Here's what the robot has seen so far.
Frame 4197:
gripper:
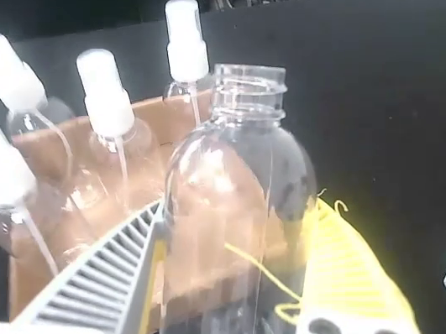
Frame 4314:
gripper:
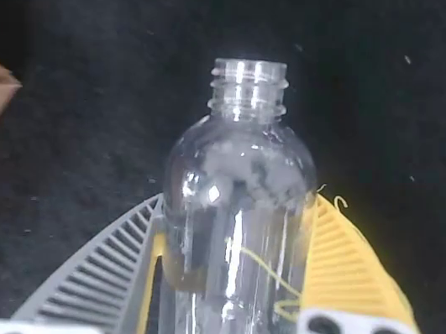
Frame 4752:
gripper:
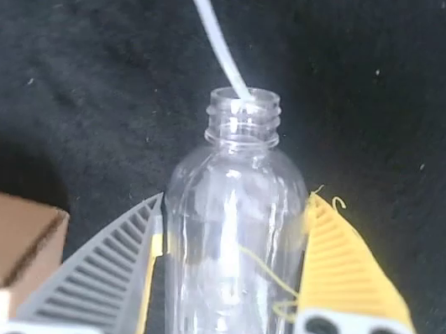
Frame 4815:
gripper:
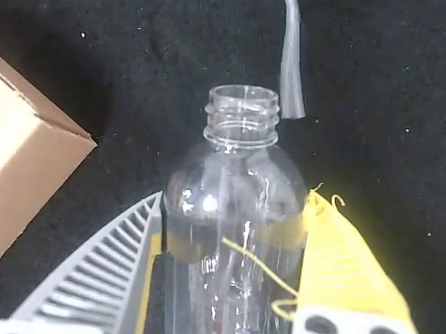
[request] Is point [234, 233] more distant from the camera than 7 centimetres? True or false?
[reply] true
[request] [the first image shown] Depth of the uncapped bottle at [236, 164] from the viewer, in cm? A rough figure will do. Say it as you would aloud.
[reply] ten centimetres
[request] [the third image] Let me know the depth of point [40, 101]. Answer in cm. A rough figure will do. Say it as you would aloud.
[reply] sixteen centimetres
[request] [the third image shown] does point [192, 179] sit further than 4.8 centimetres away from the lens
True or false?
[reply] true
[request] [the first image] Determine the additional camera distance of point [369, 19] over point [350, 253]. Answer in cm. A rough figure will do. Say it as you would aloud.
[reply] thirty-eight centimetres
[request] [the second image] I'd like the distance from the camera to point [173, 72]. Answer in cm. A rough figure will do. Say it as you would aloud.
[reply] fifteen centimetres
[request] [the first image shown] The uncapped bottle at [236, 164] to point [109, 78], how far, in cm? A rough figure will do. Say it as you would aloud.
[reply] ten centimetres
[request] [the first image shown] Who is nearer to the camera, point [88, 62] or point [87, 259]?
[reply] point [87, 259]
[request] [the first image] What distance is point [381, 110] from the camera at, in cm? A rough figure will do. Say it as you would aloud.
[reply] thirty-nine centimetres
